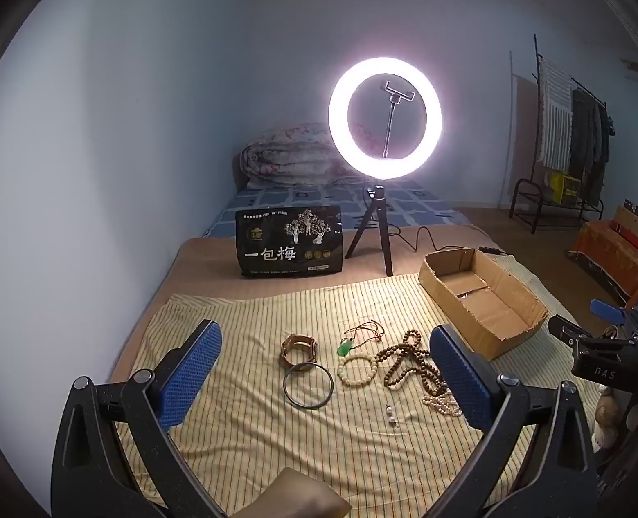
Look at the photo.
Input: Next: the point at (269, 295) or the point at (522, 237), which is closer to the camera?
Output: point at (269, 295)
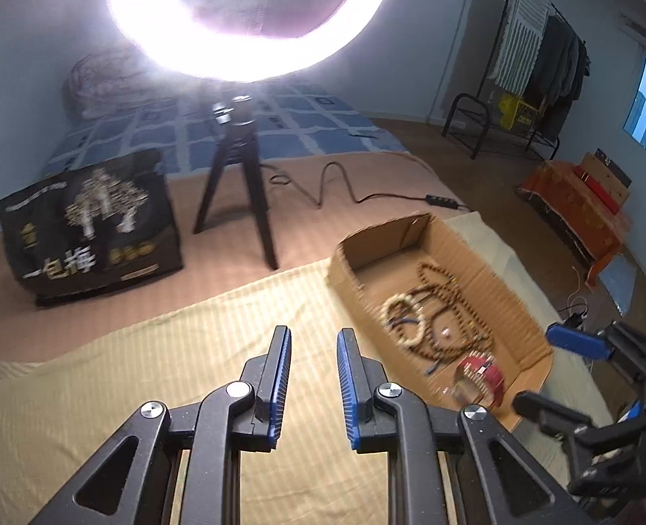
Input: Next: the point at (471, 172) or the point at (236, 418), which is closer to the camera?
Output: point at (236, 418)
